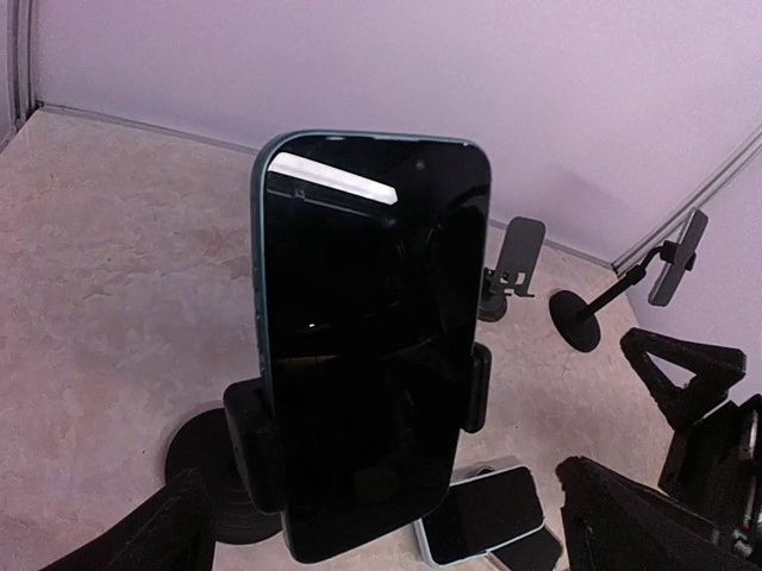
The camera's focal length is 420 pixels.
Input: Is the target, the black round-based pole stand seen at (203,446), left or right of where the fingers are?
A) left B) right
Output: A)
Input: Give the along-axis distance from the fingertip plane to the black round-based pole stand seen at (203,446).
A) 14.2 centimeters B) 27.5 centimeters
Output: A)
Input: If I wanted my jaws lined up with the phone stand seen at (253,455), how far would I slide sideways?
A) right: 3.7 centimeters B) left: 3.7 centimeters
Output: B)
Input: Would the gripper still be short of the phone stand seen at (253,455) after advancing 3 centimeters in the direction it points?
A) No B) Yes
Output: A)
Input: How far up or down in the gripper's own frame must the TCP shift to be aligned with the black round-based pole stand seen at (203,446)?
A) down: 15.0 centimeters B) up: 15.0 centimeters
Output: A)
